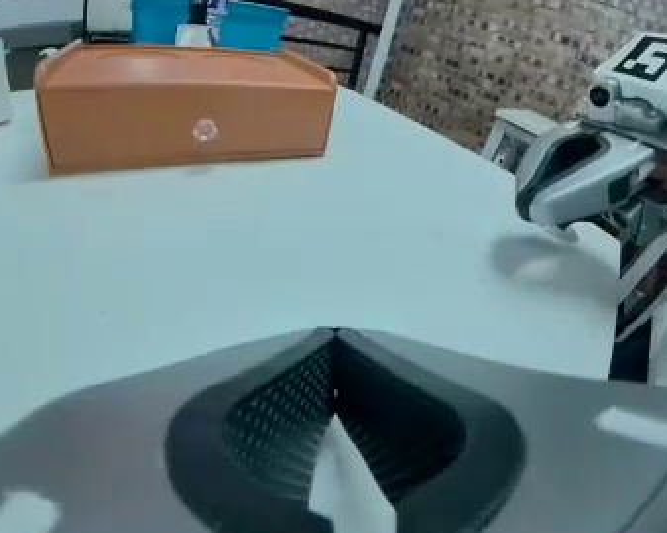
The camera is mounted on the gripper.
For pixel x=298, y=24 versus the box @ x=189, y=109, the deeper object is pixel x=298, y=24.
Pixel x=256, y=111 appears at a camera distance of 0.210 m.
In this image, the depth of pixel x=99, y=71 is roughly 0.154 m.
